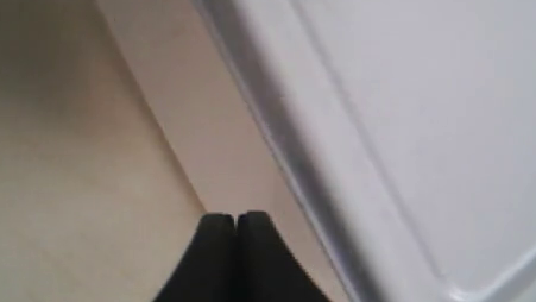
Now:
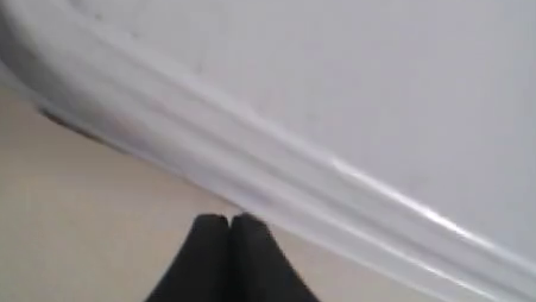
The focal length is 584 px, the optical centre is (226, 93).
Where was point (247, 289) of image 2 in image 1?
on the gripper
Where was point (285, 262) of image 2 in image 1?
on the gripper
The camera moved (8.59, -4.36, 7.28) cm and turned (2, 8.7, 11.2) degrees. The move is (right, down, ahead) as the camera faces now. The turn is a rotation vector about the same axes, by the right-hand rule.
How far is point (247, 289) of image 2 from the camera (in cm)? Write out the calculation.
In image 1: it moves with the camera, so can't triangulate
Depth ≈ 8.7 cm
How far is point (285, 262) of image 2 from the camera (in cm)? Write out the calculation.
In image 1: it moves with the camera, so can't triangulate
Depth ≈ 9.5 cm
